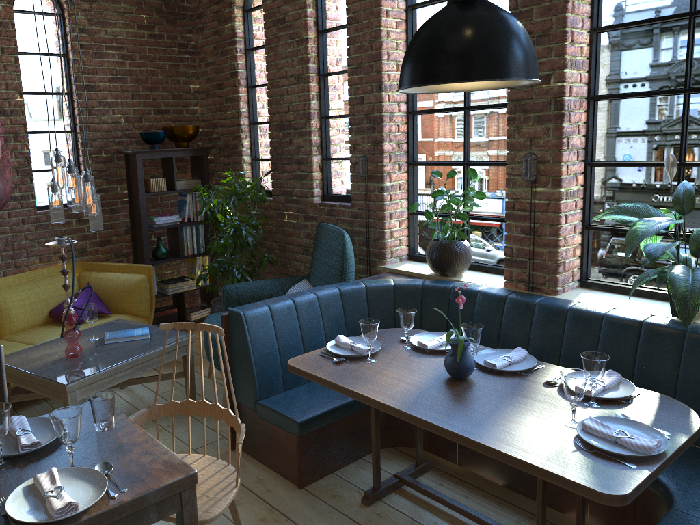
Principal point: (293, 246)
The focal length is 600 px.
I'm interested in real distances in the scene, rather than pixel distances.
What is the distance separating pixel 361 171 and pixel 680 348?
7.01 feet

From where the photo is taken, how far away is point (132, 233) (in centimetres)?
529

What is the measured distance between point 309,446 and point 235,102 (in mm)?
3226

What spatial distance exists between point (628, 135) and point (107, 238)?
4.03 metres

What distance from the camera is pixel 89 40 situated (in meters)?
4.99

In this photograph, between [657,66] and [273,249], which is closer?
[657,66]

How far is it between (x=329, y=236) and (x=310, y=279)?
16.8 inches

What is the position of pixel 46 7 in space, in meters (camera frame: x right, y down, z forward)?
(-1.99, -1.94, 4.87)

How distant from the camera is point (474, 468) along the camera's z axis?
303cm

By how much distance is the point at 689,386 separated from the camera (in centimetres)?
254

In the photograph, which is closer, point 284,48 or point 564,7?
point 564,7

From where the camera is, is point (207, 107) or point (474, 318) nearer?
point (474, 318)

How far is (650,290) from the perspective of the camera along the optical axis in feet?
10.1

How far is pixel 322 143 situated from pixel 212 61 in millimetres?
1517

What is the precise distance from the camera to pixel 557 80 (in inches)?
119

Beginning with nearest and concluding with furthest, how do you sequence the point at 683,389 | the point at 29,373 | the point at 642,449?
the point at 642,449 < the point at 683,389 < the point at 29,373

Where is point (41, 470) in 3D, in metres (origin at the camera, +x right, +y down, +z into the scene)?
(-0.77, 0.69, 1.86)

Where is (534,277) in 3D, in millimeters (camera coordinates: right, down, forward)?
(1309, 164, 3266)

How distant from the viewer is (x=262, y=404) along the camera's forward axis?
311 cm

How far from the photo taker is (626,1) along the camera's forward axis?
2.99 m

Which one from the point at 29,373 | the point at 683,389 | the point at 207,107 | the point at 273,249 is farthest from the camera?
the point at 207,107

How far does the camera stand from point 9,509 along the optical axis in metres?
1.63

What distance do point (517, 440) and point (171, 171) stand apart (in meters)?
3.94
